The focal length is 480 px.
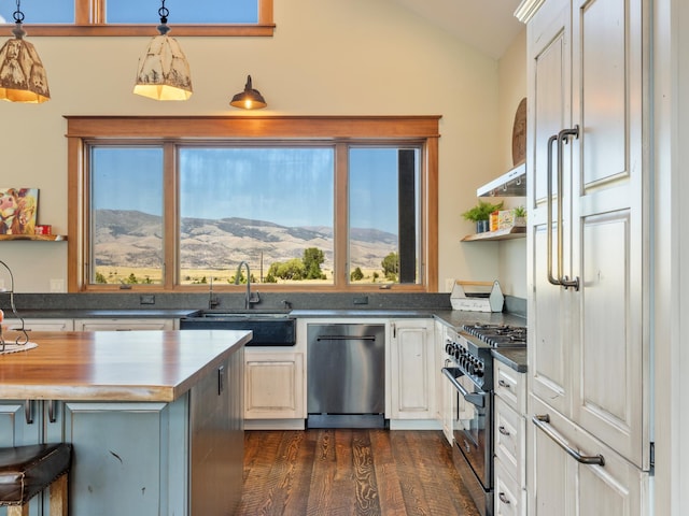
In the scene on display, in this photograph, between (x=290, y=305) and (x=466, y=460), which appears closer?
(x=466, y=460)

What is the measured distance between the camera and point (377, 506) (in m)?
2.53

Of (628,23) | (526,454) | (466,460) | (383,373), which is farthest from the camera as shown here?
(383,373)

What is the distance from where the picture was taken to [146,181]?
14.1ft

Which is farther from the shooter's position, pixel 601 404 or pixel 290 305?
pixel 290 305

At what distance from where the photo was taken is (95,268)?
432 centimetres

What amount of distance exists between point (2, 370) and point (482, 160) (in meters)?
3.63

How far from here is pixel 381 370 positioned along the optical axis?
3.66m

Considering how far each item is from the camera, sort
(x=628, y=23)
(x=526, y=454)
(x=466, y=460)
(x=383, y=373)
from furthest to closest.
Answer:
(x=383, y=373) → (x=466, y=460) → (x=526, y=454) → (x=628, y=23)

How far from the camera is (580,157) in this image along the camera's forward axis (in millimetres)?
1327

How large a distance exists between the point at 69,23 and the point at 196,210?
1961 mm

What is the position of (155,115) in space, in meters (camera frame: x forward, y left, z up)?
(4.14, 1.62, 1.22)

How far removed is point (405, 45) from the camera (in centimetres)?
414

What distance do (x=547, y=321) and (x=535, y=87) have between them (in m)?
0.81

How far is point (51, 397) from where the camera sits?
148cm

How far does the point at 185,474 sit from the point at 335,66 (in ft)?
11.5

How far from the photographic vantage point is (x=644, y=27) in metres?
1.04

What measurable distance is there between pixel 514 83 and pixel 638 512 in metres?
3.37

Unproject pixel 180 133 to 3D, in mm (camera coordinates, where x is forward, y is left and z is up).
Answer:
(4148, 1412, 1069)

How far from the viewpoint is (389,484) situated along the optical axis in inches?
110

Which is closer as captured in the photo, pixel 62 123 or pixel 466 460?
pixel 466 460

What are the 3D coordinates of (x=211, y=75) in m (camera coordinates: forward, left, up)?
(4.16, 1.15, 1.57)

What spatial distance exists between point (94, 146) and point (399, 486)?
3764 millimetres
